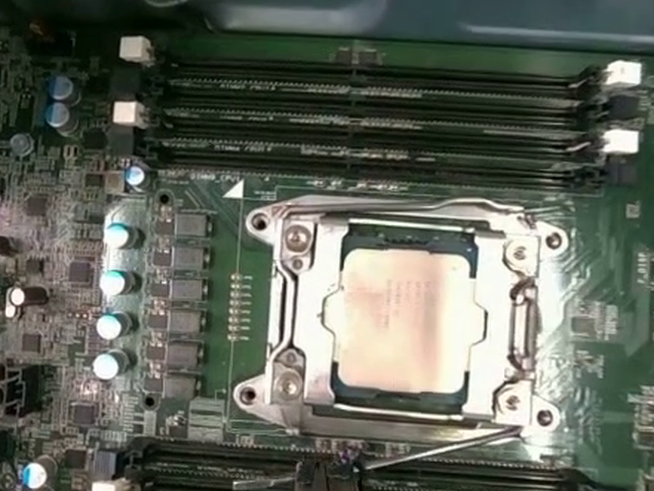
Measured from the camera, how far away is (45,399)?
187mm

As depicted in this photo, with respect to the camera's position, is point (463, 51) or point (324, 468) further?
point (463, 51)

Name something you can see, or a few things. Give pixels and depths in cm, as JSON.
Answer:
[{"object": "thin socket lever", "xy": [439, 448], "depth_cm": 18.7}, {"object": "cpu", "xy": [407, 325], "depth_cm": 18.4}]

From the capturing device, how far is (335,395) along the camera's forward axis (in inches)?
7.34

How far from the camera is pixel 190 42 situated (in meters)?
0.20

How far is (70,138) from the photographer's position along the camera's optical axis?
0.19 meters

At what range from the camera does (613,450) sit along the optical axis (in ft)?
0.63

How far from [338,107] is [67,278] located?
4.16 inches

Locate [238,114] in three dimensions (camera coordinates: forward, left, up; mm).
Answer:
(194, 30, 43)

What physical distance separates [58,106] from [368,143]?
101 millimetres

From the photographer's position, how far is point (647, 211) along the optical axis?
0.645 feet

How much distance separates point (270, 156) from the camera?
19.1cm

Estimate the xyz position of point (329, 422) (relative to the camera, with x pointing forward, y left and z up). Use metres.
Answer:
(0.188, -0.001, -0.056)

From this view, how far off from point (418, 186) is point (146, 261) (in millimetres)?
93

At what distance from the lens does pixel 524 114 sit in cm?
19.4

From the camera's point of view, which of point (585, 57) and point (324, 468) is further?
point (585, 57)

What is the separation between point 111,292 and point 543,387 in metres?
0.14
